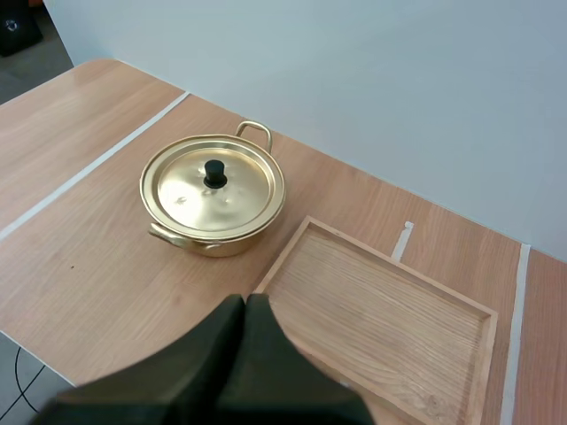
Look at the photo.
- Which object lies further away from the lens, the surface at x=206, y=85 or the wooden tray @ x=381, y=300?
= surface at x=206, y=85
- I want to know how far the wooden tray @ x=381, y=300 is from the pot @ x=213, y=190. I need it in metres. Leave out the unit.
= 0.240
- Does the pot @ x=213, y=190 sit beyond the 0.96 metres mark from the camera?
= No
